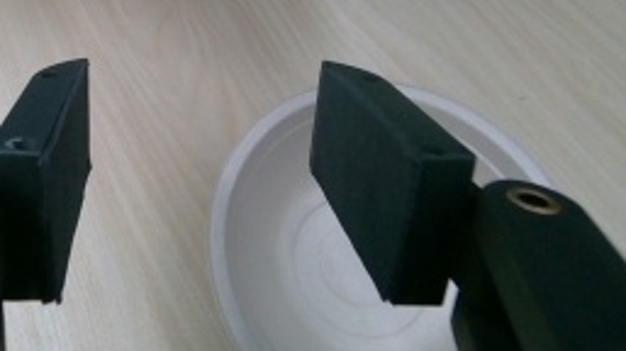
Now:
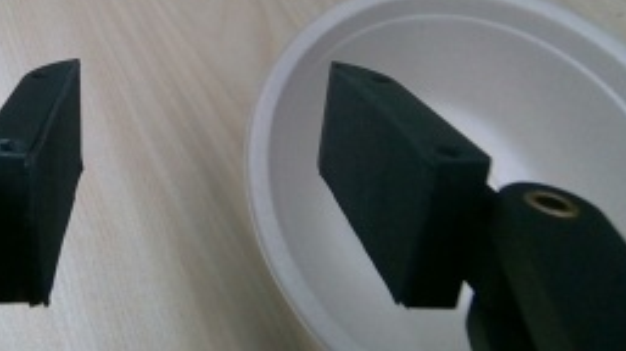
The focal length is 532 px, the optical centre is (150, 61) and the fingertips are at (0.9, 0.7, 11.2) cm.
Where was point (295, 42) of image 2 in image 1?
[258, 124]
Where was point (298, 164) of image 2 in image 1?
[251, 229]
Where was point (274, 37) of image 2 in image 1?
[238, 120]
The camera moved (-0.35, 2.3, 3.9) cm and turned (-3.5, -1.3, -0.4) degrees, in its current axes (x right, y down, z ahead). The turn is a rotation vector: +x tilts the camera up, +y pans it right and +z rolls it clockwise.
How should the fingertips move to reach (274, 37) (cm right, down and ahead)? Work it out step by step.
Same point in image 1: (238, 120)
Lens distortion: small
Corrected for the turn = (238, 120) rotated by (3.5, 1.3, 0.4) degrees = (250, 88)
Parallax in y = 88 - 37 = 51 px
Pixels from centre = 88 - 61 = 27 px
Depth = (focal length × move down - pixels from centre × move ahead) / parallax = (532 × 2.3 - 27 × 3.9) / 51 = (1223.6 - 105.3) / 51 = 1118.3 / 51 = 21.9 cm
Right of the camera = (x - centre x) × depth / focal length = (274 - 150) × 21.9 / 532 = 5.1 cm
Down from the camera = (y - centre y) × depth / focal length = (37 - 61) × 21.9 / 532 = -1.0 cm
From the fingertips = (right, down, depth) - fingertips = (5.1, -1.0, 21.9) - (0.9, 0.7, 11.2) = (4.2, -1.7, 10.7) cm
Between the fingers? no
